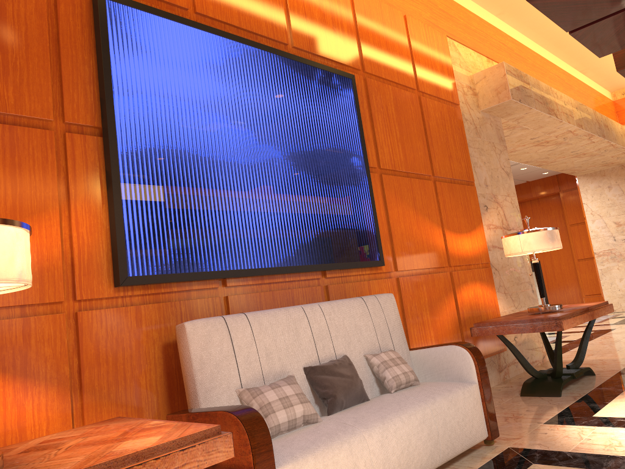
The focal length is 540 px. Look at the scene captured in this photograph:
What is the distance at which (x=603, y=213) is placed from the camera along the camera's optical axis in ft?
34.9

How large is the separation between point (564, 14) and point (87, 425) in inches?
205

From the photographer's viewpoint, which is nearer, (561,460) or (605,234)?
(561,460)

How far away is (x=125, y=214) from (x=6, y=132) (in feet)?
1.92

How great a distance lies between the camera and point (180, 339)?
7.88ft

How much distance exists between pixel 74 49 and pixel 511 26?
623 centimetres

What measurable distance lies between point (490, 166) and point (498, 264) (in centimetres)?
107

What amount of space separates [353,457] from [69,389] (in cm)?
120

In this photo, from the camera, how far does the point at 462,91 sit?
18.6 ft

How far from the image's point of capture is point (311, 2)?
399cm

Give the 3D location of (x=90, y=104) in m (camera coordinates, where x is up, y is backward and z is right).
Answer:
(0.51, -2.54, -1.04)

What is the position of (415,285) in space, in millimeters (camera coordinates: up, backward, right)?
(-561, -4180, 800)

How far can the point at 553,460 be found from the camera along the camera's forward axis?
273 centimetres

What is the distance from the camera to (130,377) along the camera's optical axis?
2.40m

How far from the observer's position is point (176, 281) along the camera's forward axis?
8.56 feet

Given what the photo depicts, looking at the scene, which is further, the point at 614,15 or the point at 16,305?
the point at 614,15

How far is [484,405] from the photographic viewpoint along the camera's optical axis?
309 centimetres

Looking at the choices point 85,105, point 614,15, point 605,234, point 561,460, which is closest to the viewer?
point 85,105

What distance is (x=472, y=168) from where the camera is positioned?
17.5 ft

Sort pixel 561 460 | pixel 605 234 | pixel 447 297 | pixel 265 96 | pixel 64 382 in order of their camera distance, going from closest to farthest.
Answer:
pixel 64 382, pixel 561 460, pixel 265 96, pixel 447 297, pixel 605 234

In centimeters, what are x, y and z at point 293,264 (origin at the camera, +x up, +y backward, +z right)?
(-30, -321, -11)

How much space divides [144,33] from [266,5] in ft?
3.60

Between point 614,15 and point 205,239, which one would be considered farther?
point 614,15
